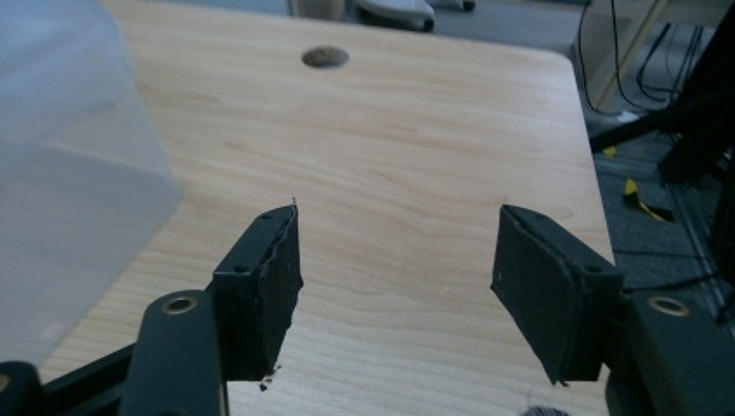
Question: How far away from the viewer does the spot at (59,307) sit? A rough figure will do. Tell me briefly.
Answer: Somewhere near 7in.

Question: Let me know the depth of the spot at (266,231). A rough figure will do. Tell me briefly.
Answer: The camera is 3in from the spot at (266,231).

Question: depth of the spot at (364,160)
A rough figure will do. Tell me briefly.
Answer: Estimated at 11in.

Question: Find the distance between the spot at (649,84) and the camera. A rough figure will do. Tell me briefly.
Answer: That's 51in.

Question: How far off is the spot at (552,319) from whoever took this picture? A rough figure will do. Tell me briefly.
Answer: About 3in from the camera.

